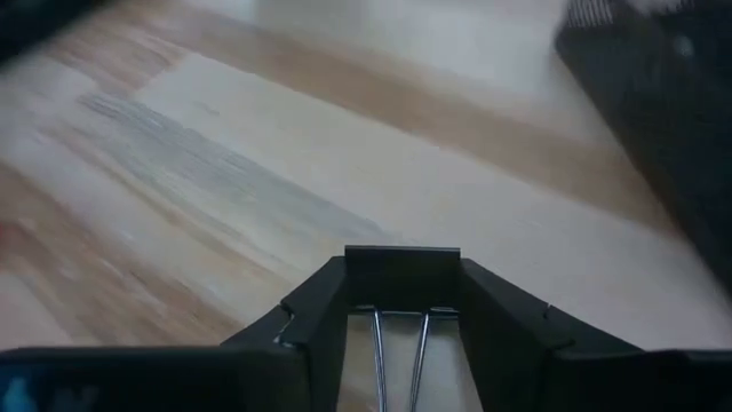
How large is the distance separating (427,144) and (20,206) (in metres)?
0.178

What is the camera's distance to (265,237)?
0.453ft

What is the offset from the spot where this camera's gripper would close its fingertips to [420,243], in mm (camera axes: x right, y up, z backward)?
(7, 6, -20)

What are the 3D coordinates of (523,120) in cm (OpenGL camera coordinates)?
(6.4, 3.6, -15.4)

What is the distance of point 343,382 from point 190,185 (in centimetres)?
10.2

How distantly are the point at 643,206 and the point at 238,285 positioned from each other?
142 millimetres

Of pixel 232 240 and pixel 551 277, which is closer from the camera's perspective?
pixel 551 277

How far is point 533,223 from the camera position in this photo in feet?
0.420

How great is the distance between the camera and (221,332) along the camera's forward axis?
4.72 inches

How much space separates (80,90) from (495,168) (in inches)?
8.76

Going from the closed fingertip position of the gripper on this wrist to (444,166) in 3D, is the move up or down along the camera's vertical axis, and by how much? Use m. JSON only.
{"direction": "up", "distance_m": 0.034}

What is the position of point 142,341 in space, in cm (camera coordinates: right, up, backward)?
(-7.4, -4.4, -12.1)

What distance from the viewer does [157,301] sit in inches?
5.07

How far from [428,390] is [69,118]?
216 millimetres

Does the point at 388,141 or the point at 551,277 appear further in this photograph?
the point at 388,141

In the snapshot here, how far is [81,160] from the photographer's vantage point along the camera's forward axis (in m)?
0.173

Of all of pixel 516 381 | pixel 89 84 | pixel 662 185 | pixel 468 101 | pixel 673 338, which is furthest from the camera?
pixel 89 84

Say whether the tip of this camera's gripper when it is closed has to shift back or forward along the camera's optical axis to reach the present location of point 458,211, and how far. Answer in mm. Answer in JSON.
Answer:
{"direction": "forward", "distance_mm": 25}

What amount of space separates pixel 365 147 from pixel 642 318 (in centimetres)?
11.1

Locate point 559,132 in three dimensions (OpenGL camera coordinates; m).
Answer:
(0.077, 0.030, -0.148)

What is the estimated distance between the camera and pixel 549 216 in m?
0.129

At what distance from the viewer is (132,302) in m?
0.130

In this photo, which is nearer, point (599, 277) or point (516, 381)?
point (516, 381)

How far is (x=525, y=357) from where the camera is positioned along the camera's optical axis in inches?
2.61

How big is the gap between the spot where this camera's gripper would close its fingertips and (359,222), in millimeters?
33

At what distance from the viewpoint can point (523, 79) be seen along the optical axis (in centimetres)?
16.7

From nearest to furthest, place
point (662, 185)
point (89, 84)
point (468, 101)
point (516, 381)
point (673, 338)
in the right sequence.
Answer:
point (516, 381) → point (673, 338) → point (662, 185) → point (468, 101) → point (89, 84)
